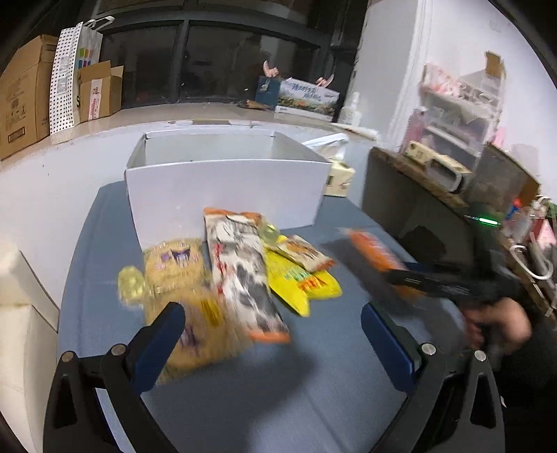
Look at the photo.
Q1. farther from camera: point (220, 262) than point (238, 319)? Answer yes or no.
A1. Yes

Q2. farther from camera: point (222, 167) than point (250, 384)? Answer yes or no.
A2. Yes

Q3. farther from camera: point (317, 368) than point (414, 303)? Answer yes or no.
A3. No

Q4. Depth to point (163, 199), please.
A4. I'd estimate 223 mm.

